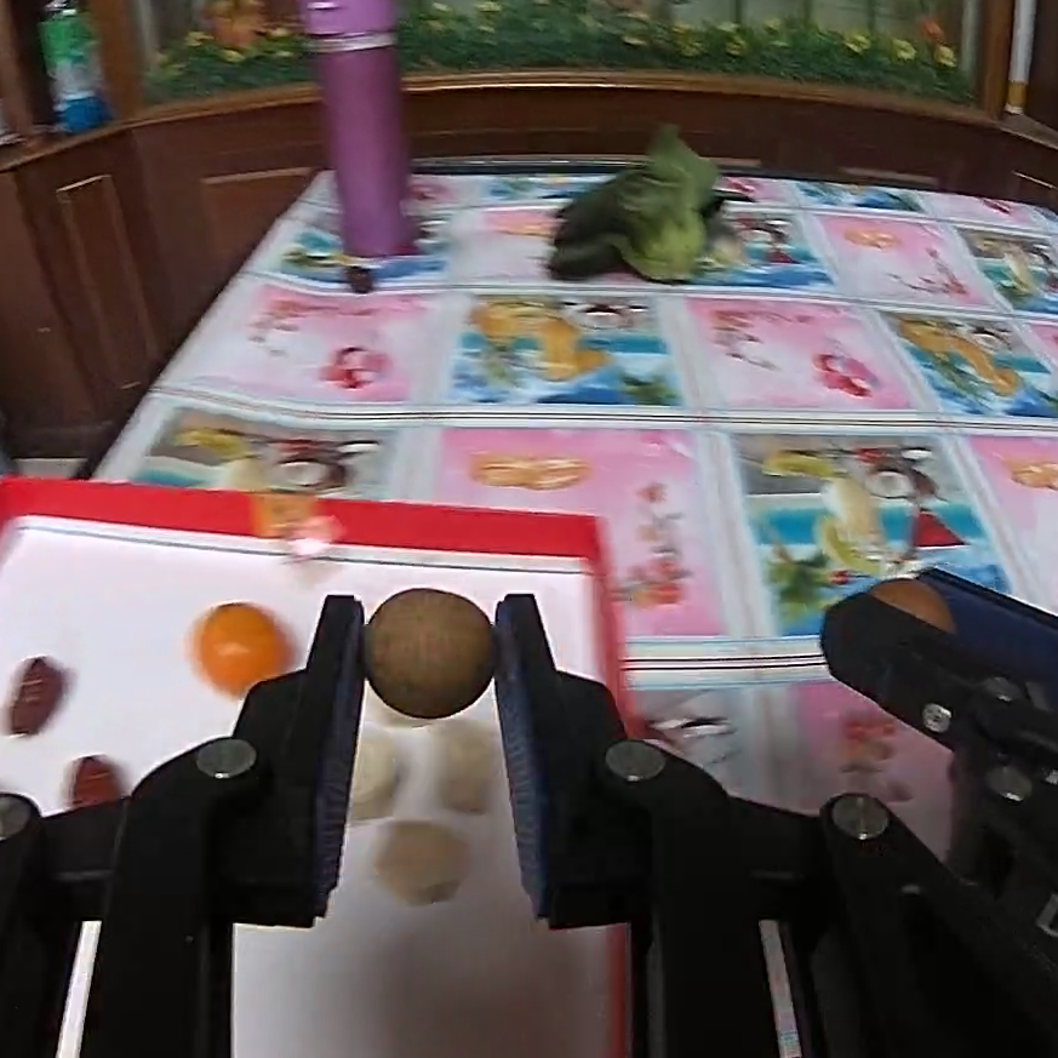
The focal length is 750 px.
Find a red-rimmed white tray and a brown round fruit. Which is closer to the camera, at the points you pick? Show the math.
Red-rimmed white tray: at (434, 1053), depth ~ 14.6 cm
Brown round fruit: at (428, 642), depth ~ 10.8 cm
Comparison: 10.8 < 14.6
Answer: brown round fruit
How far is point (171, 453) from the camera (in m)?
0.36
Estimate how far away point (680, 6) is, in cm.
117.5
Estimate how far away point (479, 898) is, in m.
0.18
